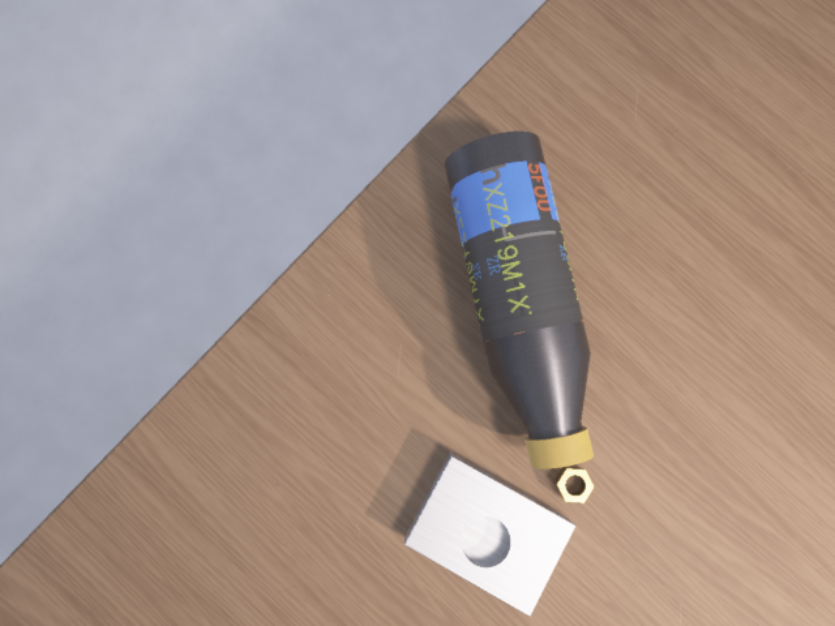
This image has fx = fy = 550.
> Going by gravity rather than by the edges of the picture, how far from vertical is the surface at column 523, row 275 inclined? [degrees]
82 degrees
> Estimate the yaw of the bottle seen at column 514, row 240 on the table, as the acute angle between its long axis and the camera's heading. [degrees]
13 degrees
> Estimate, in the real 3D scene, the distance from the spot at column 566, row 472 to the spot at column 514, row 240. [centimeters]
12 centimeters
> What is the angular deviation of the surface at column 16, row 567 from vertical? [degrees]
90 degrees
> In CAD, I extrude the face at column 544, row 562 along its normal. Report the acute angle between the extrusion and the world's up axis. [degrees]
0 degrees
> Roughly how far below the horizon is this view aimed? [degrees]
84 degrees
